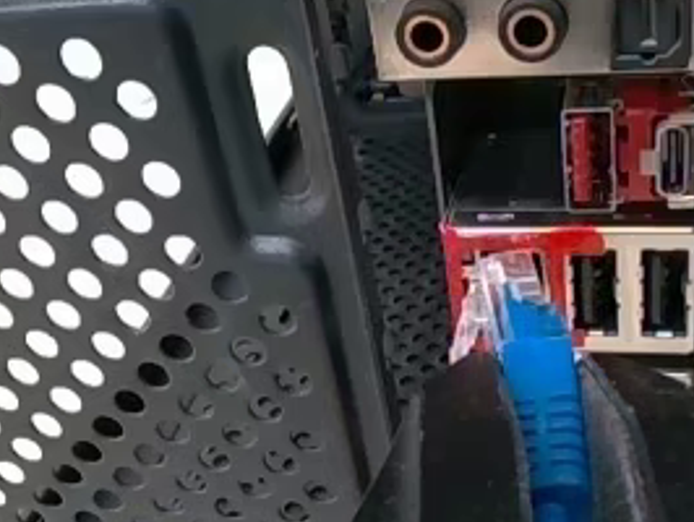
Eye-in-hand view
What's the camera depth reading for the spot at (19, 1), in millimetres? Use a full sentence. The distance from the camera to the spot at (19, 1) is 120 mm.
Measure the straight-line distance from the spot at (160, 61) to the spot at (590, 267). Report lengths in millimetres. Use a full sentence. The distance separating the spot at (160, 61) and the spot at (590, 267) is roughly 58 mm.
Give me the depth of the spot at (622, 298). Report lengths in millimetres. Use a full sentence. Judging by eye, the spot at (622, 298) is 131 mm from the camera.
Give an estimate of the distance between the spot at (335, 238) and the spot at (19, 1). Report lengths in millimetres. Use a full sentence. In the real scene, the spot at (335, 238) and the spot at (19, 1) are separated by 46 mm, point to point.
